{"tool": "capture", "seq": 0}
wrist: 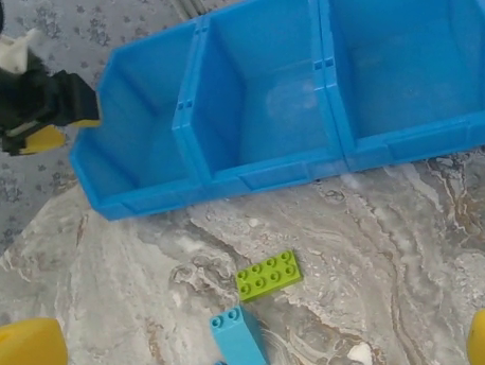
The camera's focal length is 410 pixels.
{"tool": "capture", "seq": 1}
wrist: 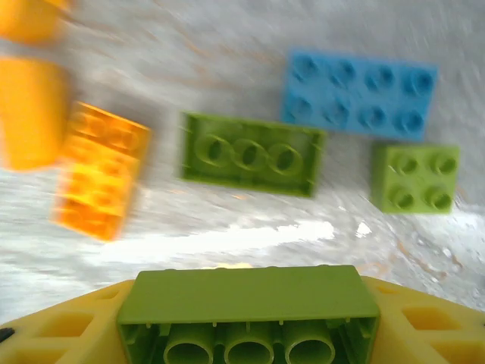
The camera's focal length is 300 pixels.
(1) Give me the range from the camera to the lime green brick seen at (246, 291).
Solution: Estimated at 69 millimetres.
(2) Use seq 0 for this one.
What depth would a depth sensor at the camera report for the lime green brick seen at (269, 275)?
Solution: It's about 400 millimetres away.
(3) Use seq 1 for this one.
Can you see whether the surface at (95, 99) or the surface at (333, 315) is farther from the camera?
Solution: I think the surface at (95, 99).
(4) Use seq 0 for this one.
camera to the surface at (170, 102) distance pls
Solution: It's roughly 641 millimetres from the lens.
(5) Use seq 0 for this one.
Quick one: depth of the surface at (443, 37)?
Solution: It's roughly 481 millimetres from the lens.
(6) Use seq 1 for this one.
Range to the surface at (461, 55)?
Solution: 138 millimetres.
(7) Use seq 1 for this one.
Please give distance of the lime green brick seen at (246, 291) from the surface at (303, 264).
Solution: It's about 104 millimetres.
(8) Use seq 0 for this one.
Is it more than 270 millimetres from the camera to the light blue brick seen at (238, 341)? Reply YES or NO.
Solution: YES
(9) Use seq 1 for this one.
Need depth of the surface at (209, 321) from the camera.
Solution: Roughly 64 millimetres.
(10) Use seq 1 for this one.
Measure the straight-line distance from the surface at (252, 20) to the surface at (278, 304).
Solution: Approximately 128 millimetres.
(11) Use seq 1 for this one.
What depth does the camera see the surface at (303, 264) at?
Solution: It's 166 millimetres away.
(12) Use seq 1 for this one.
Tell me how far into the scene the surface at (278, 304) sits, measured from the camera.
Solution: It's roughly 66 millimetres from the lens.
